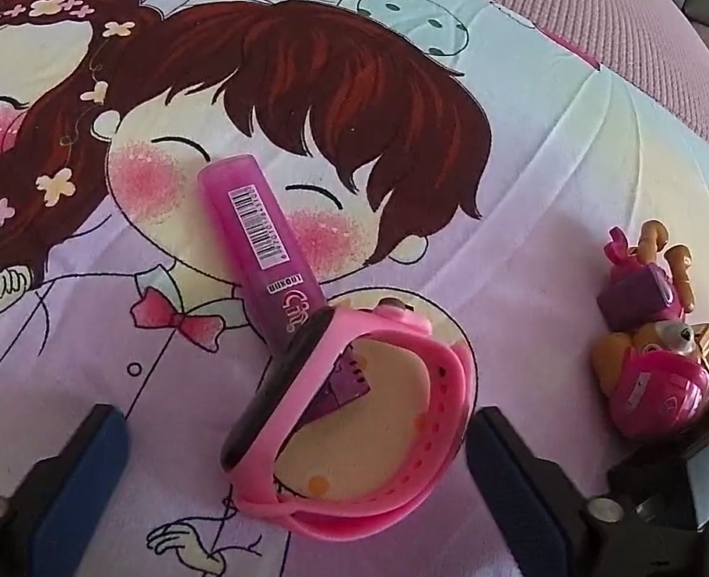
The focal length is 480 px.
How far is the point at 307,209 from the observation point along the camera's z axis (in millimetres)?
145

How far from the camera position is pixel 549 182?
0.179 meters

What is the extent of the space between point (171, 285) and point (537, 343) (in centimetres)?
11.4

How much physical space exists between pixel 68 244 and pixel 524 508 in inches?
5.32

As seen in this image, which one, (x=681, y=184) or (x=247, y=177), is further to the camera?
(x=681, y=184)

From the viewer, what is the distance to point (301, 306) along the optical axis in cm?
12.5

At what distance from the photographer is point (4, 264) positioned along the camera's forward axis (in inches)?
4.40

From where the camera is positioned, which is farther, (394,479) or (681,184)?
(681,184)

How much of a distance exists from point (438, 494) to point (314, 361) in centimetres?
5.5

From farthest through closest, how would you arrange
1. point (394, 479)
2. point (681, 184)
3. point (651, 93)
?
point (651, 93)
point (681, 184)
point (394, 479)

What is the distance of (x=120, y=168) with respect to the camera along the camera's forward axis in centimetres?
13.3

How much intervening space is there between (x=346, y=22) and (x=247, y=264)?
0.435ft

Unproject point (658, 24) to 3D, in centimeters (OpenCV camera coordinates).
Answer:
(33.5, -27.3, 37.7)

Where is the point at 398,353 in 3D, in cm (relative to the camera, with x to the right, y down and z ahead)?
(1.2, 1.8, 13.4)

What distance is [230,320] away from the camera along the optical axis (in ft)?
0.419

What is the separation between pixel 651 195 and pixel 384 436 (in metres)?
0.180

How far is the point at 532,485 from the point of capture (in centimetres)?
8.4

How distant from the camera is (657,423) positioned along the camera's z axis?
0.121 m

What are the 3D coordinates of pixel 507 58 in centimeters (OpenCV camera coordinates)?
(8.1, -11.6, 21.7)

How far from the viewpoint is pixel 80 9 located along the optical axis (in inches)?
6.13

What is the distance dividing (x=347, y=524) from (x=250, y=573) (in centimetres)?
2.7

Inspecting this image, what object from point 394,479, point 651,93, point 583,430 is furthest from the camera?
point 651,93

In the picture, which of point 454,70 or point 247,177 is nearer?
point 247,177
